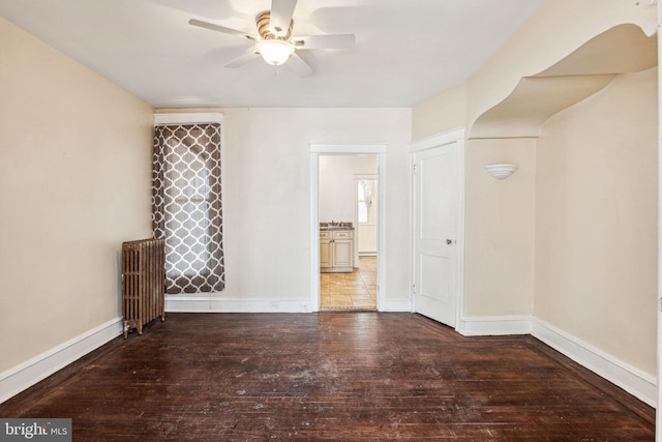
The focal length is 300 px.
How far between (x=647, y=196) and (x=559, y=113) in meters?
1.09

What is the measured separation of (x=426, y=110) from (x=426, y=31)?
4.87ft

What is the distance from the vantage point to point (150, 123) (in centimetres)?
379

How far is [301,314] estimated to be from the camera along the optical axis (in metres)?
3.85

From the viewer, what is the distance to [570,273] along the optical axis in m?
2.70

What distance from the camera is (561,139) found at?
2.78 meters

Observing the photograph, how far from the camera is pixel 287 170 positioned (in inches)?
154

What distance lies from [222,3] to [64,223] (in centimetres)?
222

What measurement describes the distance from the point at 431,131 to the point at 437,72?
77 centimetres

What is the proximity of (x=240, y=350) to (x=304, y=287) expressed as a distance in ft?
4.17

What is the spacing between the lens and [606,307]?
234cm

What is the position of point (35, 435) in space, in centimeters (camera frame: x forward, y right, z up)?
(180, -177, -128)

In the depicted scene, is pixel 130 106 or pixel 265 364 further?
pixel 130 106

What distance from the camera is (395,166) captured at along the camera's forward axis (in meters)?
3.88

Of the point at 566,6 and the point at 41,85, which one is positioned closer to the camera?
the point at 566,6

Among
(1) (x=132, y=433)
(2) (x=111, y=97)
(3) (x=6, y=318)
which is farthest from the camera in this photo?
(2) (x=111, y=97)

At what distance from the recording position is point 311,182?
391cm

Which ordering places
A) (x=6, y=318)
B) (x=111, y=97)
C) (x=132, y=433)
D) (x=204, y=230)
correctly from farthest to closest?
(x=204, y=230) > (x=111, y=97) > (x=6, y=318) > (x=132, y=433)

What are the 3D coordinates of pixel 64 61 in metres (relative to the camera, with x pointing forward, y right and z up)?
(2.55, -2.27, 1.36)

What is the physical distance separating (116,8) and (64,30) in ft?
2.01

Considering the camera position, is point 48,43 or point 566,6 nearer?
point 566,6

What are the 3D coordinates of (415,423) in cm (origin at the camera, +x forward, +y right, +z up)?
(185, 52, -125)

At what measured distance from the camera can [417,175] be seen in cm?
375
